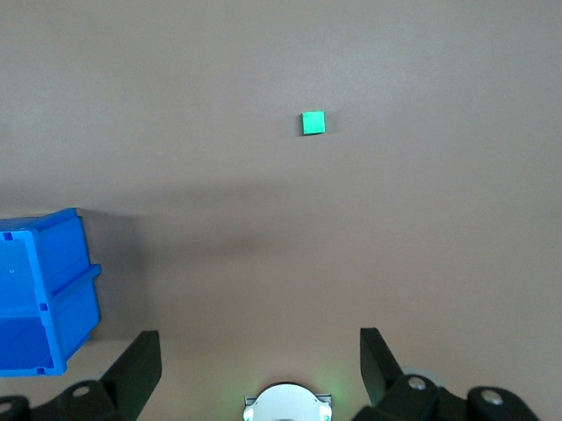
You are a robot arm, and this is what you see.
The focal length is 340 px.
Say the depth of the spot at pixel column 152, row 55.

56.6 cm

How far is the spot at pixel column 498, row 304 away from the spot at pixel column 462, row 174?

27.6 cm

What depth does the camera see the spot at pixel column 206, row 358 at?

71.3 cm

